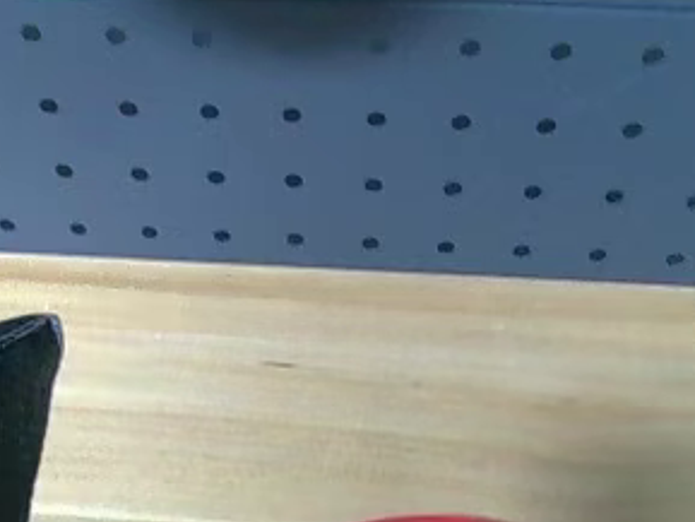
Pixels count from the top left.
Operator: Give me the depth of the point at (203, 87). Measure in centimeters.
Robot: I'd estimate 27 centimeters.
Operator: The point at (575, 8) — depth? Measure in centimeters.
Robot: 25 centimeters or so.
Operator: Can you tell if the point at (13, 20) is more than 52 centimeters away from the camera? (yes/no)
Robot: no
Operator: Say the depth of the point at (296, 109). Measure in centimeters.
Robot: I'd estimate 28 centimeters.
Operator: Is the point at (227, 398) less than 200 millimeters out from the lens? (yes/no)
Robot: no
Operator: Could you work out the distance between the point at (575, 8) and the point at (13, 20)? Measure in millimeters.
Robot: About 151 millimeters, straight-line.
